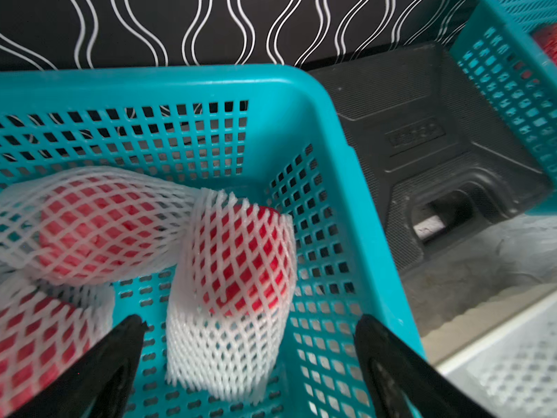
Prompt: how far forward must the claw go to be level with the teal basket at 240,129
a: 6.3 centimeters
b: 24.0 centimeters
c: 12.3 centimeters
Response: c

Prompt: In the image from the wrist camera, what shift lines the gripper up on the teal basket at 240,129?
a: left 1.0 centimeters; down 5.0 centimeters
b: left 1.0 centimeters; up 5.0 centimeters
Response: b

